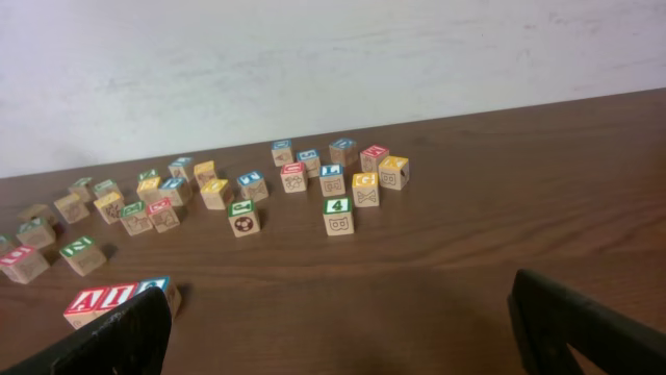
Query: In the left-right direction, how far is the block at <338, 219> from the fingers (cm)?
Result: 0.8cm to the right.
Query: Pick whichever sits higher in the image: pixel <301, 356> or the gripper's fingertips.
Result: The gripper's fingertips.
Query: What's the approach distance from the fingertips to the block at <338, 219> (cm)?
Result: About 24.6cm.
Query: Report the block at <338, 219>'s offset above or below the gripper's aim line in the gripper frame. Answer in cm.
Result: 11.4cm down.
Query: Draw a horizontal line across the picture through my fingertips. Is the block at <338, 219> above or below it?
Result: Above.
